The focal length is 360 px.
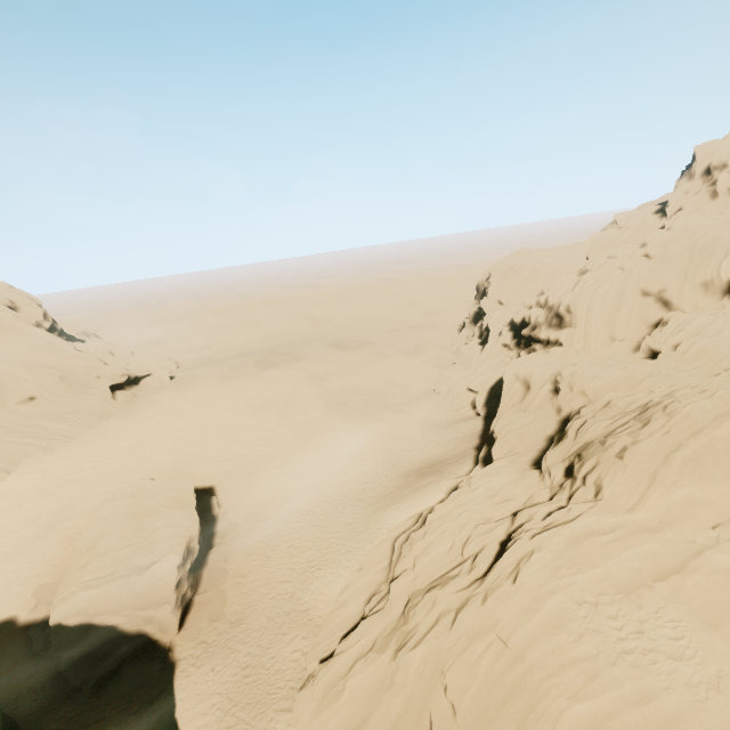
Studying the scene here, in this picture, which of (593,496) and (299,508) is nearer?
(593,496)

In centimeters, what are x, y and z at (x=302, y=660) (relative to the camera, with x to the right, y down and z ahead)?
(-336, 1598, 1970)

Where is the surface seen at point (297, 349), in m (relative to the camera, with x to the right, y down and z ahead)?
(-11.77, -2.67, 63.28)

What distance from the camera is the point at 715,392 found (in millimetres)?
15391

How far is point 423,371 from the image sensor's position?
55344 mm

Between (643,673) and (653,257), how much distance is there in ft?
96.1

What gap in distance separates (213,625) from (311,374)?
1216 inches

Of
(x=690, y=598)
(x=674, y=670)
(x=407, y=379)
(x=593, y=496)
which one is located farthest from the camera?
(x=407, y=379)

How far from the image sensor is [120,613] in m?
21.5

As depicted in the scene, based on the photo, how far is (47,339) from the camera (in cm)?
4134

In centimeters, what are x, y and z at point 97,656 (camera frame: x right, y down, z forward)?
(-1562, 1702, 2131)

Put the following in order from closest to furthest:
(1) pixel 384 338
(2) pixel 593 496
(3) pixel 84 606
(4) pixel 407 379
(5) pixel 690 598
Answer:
(5) pixel 690 598 < (2) pixel 593 496 < (3) pixel 84 606 < (4) pixel 407 379 < (1) pixel 384 338

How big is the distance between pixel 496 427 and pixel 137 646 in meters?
26.8

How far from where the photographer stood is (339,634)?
2028cm

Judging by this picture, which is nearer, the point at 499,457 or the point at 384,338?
the point at 499,457

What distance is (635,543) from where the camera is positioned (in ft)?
44.9

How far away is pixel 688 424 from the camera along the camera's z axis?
14812 millimetres

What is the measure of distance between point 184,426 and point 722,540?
40620mm

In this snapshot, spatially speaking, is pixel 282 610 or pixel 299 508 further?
pixel 299 508

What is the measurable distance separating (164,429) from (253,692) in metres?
26.3

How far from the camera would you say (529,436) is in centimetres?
2427

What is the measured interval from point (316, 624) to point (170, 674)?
8537 millimetres

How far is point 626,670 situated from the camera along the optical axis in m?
10.8
